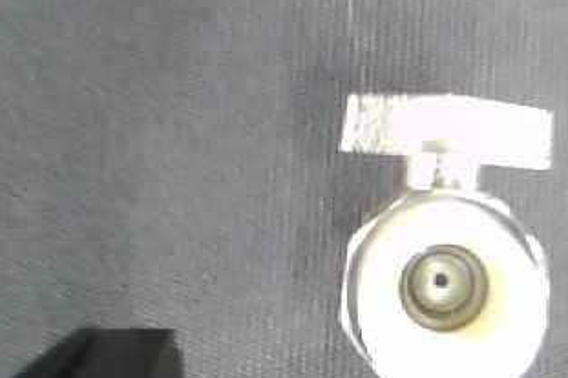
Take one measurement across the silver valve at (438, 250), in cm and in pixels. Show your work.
Real size: about 4.0 cm
Opposite edges: (348, 249), (542, 252)
Size in the image = sqrt((542 - 348)^2 + (252 - 249)^2) = 194 px
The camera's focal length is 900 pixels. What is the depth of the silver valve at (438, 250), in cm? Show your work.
Depth = focal length * real size / size in the image = 900 * 4.0 / 194 = 18.6 cm
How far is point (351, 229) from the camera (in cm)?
26.5
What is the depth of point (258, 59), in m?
0.268
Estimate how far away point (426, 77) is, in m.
0.268
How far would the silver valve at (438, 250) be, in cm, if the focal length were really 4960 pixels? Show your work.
Depth = focal length * real size / size in the image = 4960 * 4.0 / 194 = 102.3 cm
